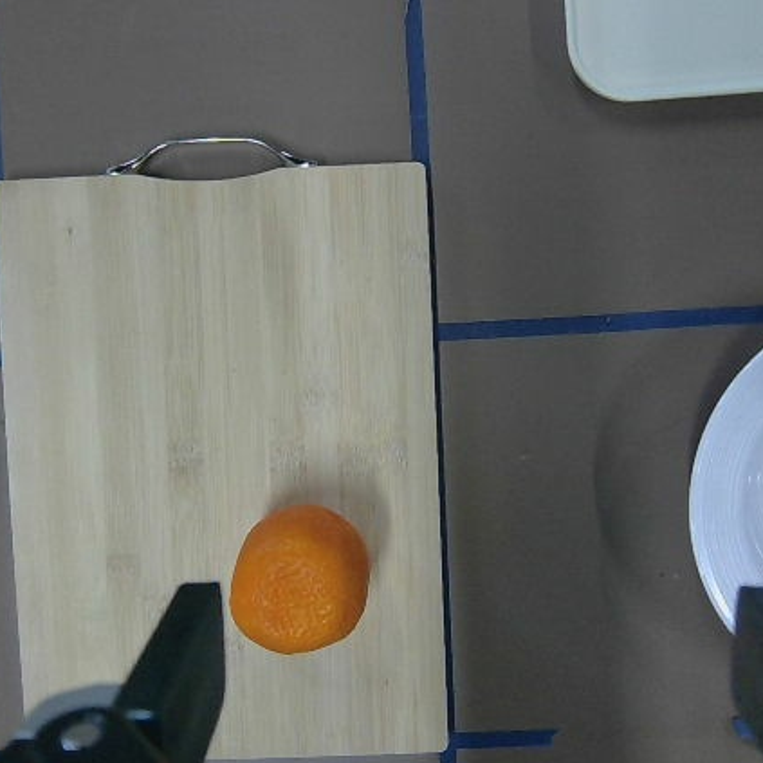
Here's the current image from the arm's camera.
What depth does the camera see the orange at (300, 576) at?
40.6 centimeters
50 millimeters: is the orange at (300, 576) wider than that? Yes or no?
yes
